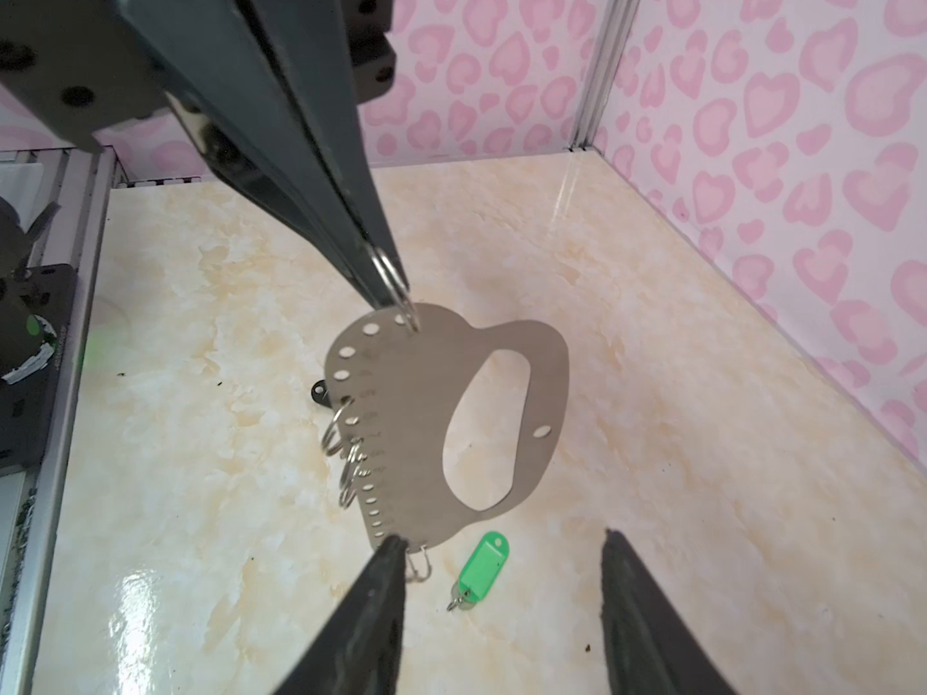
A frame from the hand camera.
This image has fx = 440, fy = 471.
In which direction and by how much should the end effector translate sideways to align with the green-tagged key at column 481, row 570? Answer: 1.2 cm to the left, approximately.
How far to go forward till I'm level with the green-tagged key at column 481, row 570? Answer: 13.8 cm or so.
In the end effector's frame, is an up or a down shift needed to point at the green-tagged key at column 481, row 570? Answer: It's down in the gripper's frame.
